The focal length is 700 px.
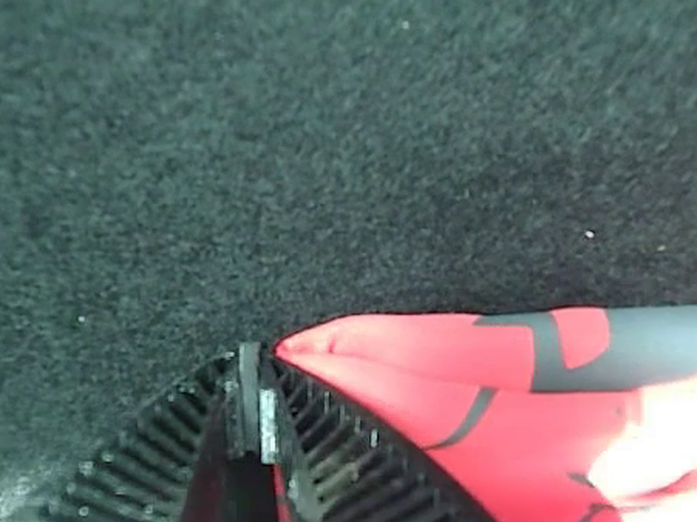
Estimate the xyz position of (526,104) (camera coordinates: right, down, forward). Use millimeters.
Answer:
(27, -24, 111)

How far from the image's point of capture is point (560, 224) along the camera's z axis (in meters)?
0.118

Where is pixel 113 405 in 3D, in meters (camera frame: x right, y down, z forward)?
(-0.042, 0.026, 0.124)

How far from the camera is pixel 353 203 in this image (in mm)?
115

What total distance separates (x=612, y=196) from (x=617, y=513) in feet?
0.192

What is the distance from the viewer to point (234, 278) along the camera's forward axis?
0.118 meters

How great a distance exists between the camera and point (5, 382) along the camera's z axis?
0.397 ft

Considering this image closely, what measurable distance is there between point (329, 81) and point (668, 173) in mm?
56

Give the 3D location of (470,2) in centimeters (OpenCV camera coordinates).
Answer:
(1.8, -3.8, 10.5)

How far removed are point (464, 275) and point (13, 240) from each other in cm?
7.5

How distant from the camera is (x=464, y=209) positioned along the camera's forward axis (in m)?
0.116

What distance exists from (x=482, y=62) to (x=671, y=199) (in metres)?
0.039

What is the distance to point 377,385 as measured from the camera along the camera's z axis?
4.73 inches

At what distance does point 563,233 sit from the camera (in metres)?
0.119

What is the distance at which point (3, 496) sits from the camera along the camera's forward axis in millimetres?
129

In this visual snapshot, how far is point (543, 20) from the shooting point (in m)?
0.107

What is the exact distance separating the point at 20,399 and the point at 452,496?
0.078 m
